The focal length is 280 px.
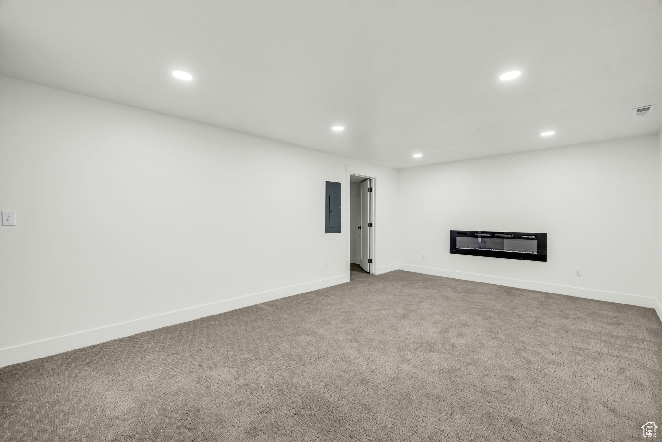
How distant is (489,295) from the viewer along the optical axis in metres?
4.51

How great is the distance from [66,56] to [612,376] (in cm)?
489

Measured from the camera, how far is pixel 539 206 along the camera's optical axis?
4.78 metres

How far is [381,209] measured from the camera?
625 cm

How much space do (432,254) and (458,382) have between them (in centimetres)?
424

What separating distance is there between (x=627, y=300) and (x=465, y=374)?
370 centimetres

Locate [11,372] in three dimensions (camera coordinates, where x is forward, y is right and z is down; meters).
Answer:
(2.24, -2.60, 1.23)

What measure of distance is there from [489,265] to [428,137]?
117 inches

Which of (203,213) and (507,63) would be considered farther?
(203,213)

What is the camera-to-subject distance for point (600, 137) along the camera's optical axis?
13.1ft

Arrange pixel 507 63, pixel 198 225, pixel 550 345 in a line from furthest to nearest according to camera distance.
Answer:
pixel 198 225, pixel 550 345, pixel 507 63

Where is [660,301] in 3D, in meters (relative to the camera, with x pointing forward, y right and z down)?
(3.49, 4.18, 1.02)

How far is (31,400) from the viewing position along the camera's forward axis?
1900 mm

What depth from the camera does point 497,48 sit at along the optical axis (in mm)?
1904

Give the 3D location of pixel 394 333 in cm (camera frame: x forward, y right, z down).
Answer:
(304, 70, 124)

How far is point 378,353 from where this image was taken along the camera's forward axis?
8.46 ft

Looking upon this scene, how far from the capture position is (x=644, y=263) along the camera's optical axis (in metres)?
3.94

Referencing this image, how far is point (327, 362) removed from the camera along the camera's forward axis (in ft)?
7.91

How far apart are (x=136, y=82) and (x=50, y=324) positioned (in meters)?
2.34

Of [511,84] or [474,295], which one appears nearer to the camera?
[511,84]

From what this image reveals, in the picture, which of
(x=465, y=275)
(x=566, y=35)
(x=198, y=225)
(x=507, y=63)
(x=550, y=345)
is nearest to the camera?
(x=566, y=35)

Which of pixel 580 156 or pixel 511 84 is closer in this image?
pixel 511 84

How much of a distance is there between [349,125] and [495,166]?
3372mm
